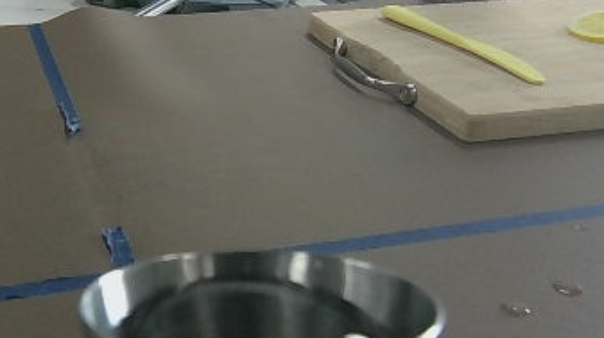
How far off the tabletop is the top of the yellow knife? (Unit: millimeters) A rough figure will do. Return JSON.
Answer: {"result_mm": 23}
